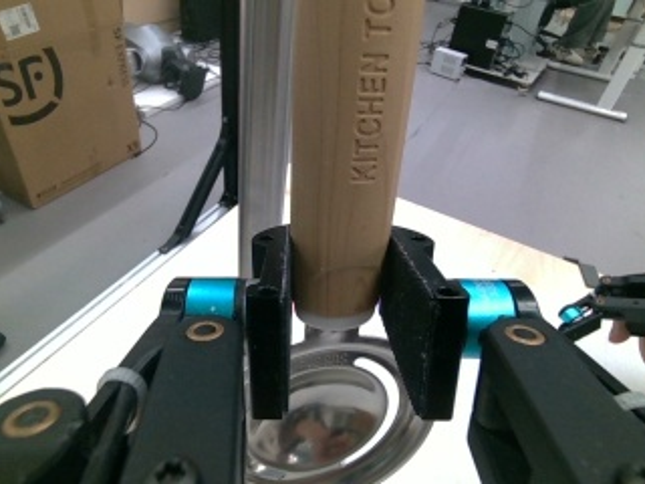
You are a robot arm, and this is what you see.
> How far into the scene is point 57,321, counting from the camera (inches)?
43.5 in
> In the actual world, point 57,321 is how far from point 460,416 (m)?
1.087 m
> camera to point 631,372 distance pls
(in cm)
46.3 cm
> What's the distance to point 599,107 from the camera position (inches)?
107.9 in
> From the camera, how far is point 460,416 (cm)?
39.5 cm
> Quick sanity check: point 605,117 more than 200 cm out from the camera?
yes
